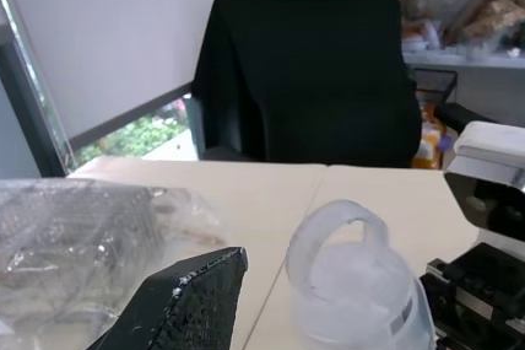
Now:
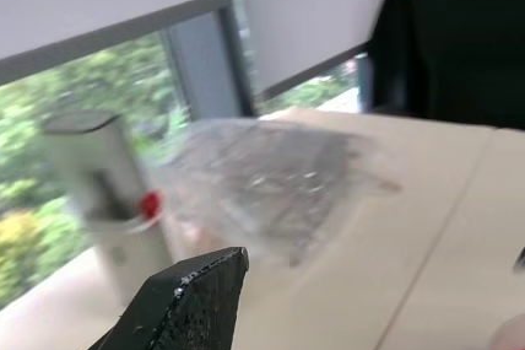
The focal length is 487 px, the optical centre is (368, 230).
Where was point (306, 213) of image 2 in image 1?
[101, 287]
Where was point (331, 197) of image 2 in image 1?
[136, 264]
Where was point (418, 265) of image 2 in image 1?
[246, 332]
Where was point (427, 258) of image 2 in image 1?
[256, 322]
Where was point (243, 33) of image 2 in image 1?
[32, 76]
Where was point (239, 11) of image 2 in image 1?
[25, 51]
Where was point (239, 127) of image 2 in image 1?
[9, 190]
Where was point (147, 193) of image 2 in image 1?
out of view
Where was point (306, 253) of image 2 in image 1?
hidden
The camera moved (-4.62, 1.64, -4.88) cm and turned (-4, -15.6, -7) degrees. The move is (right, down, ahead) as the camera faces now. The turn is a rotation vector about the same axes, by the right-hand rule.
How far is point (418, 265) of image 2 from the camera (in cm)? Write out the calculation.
Same point in image 1: (246, 332)
Lens distortion: small
Corrected for the turn = (246, 332) rotated by (4, 15.6, 7) degrees = (372, 287)
Parallax in x = 372 − 418 = -46 px
Pixels from centre = 372 − 368 = 4 px
Depth = (focal length × move right − pixels from centre × move ahead) ÷ parallax = (487 × (-4.62) − 4 × (-4.88)) ÷ (-46) = (-2249.94 − (-19.52)) ÷ (-46) = -2230.42 ÷ (-46) = 48.5 cm
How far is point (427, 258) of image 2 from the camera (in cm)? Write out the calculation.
Same point in image 1: (256, 322)
Lens distortion: small
Corrected for the turn = (256, 322) rotated by (4, 15.6, 7) degrees = (383, 279)
Parallax in x = 383 − 427 = -44 px
Pixels from centre = 383 − 368 = 15 px
Depth = (focal length × move right − pixels from centre × move ahead) ÷ parallax = (487 × (-4.62) − 15 × (-4.88)) ÷ (-44) = (-2249.94 − (-73.2)) ÷ (-44) = -2176.74 ÷ (-44) = 49.5 cm
